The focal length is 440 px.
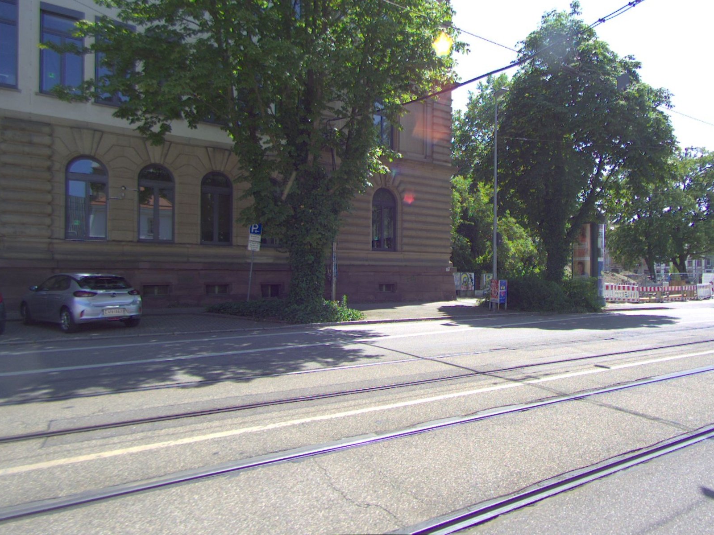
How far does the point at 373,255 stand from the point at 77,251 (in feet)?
39.3

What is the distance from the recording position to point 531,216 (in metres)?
20.3

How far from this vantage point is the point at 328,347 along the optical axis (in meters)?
9.10

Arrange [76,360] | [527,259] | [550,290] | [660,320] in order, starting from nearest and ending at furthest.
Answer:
[76,360]
[660,320]
[550,290]
[527,259]

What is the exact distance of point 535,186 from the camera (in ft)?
59.4

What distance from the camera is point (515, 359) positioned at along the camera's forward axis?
303 inches

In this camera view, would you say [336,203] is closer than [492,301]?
Yes

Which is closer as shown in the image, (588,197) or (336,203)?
(336,203)

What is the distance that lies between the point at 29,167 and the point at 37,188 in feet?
2.30

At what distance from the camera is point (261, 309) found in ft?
46.6

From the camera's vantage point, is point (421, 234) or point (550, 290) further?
point (421, 234)

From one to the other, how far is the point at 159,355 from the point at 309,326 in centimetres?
505

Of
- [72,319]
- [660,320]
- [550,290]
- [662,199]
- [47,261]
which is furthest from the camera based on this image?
[662,199]

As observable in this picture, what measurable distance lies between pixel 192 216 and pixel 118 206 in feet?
8.36

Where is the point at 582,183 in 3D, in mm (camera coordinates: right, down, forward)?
(10609, -3790, 20057)

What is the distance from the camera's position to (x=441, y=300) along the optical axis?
22.5m

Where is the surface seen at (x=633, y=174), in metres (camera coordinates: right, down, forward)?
(10.94, -3.55, 16.69)

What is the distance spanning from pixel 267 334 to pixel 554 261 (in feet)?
45.7

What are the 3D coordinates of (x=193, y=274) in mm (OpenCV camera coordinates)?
(-6487, 271, 17932)

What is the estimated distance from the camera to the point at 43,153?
15.7 m

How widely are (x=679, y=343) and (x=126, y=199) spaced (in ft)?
59.1

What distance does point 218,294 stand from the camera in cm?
1862

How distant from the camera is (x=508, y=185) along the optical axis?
20.2 meters
